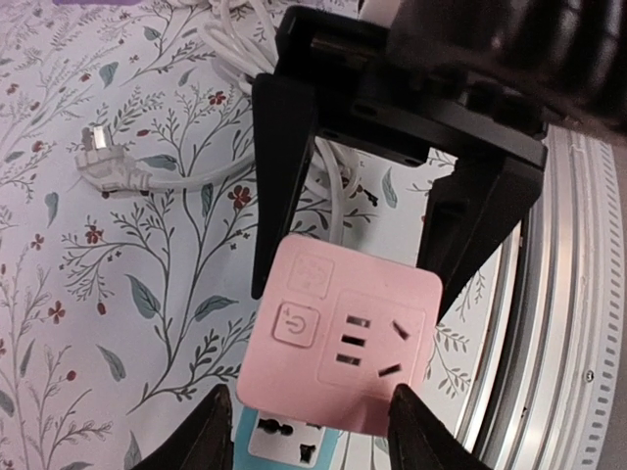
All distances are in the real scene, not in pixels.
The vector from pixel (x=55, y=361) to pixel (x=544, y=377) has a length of 0.338 m.
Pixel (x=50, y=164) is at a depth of 0.204 m.
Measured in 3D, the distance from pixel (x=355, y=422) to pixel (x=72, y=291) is 0.188 m.
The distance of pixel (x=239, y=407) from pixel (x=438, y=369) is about 0.122 m.
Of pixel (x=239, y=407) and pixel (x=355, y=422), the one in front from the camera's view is pixel (x=355, y=422).
